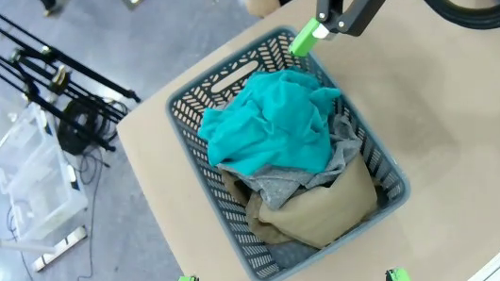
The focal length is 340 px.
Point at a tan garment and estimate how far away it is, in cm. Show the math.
Location: (318, 215)
Edge pixels: (281, 231), (373, 184)
Span in the image = √((373 - 281)² + (231 - 184)²) = 103 px
Actual span ≈ 13.8 cm
Distance from the camera = focal length × actual span / span in the image = 340 × 13.8 / 103 = 45.6 cm
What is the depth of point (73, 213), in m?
1.578
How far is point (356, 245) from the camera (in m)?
0.497
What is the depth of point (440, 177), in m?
0.496
